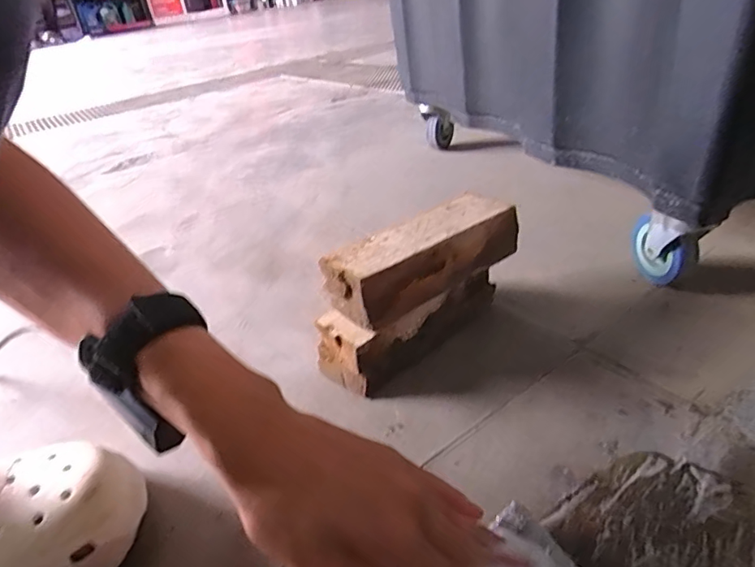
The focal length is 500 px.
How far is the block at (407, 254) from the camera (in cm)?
44.2
